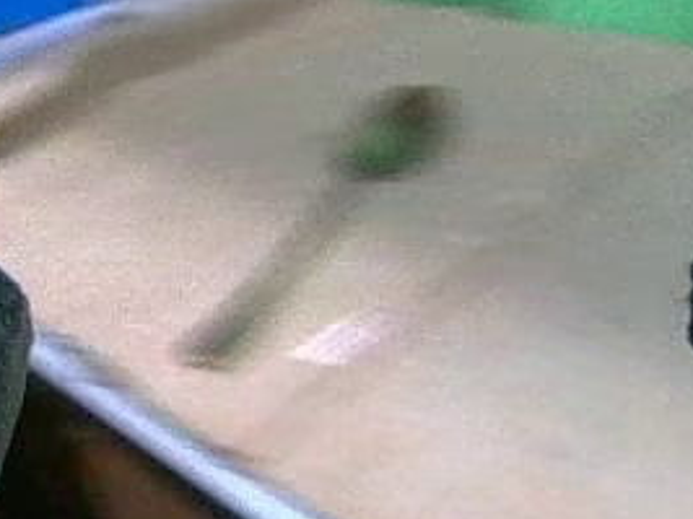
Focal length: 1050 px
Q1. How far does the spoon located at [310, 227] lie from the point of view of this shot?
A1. 39.8 centimeters

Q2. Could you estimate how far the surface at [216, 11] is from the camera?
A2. 56.9 centimeters

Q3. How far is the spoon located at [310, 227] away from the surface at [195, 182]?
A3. 6.8 centimeters

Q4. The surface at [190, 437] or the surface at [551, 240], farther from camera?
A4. the surface at [551, 240]

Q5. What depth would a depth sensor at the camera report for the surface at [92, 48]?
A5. 52.6 centimeters

